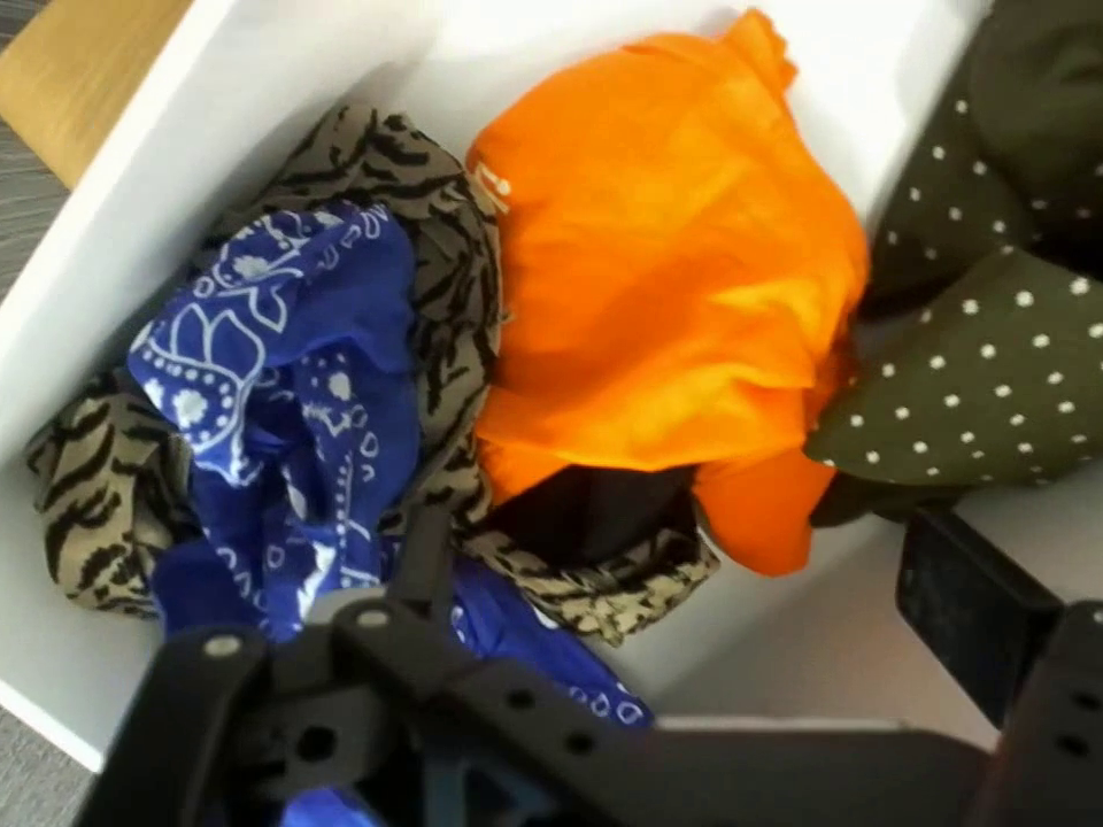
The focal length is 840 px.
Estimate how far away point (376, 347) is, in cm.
25.4
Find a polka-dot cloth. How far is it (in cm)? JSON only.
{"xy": [1023, 378], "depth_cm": 25.3}
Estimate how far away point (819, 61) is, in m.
0.282
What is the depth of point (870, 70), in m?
0.281
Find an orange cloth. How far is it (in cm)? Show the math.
Position in the image: (666, 254)
Edges: (503, 302), (863, 290)
Apparent span = sqrt((863 - 503)^2 + (302 - 290)^2) = 360 px
Actual span ≈ 11.9 cm
Depth = focal length * actual span / apparent span = 840 * 11.9 / 360 = 27.8 cm
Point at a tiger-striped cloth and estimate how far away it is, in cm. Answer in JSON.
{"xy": [454, 326], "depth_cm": 27.0}
